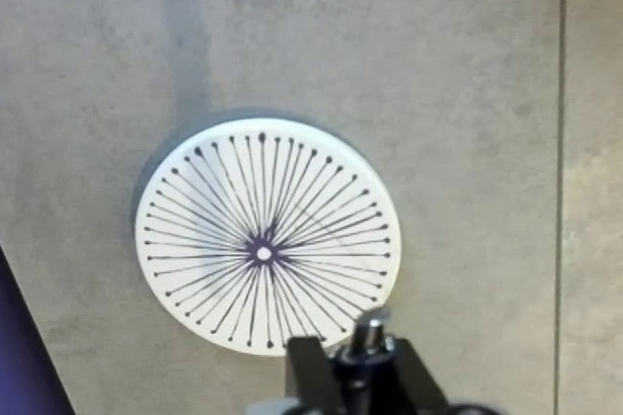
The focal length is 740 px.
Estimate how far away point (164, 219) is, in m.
0.289
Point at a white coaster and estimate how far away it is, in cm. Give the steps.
Position in the image: (266, 226)
Opposite edges: (140, 263), (393, 207)
Span in the image = sqrt((393 - 140)**2 + (263 - 207)**2) = 259 px
True span ~ 10.2 cm
Distance = focal length * true span / span in the image = 740 * 10.2 / 259 = 29.1 cm
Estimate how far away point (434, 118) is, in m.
0.257
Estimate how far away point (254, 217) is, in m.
0.283
